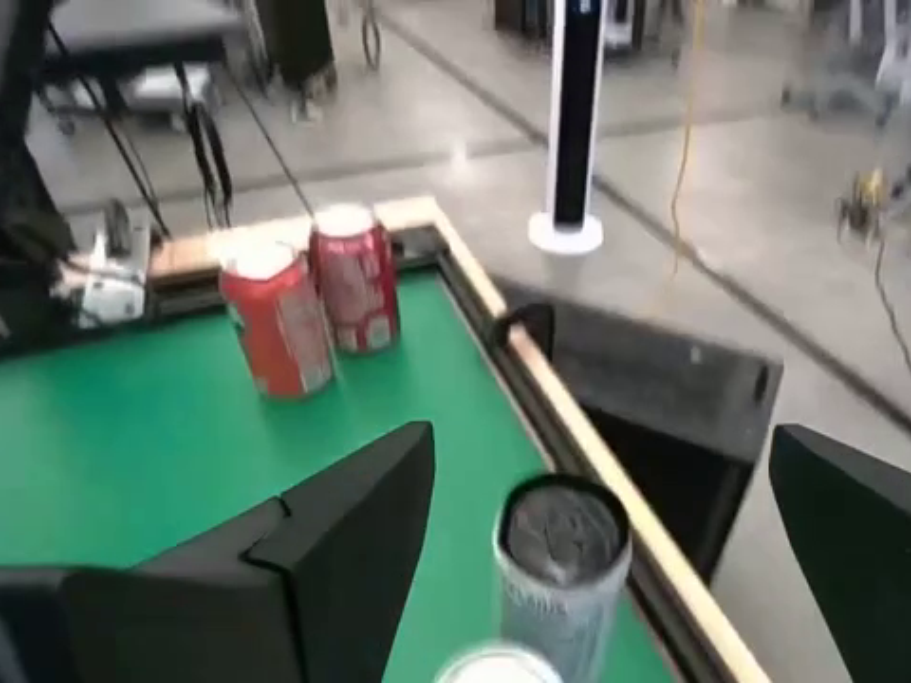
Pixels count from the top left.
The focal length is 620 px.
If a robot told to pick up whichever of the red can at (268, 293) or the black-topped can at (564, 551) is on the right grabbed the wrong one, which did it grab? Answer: The red can.
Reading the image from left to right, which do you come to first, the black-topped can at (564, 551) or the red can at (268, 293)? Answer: The red can.
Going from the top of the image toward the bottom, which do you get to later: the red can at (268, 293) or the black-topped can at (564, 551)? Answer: The black-topped can.
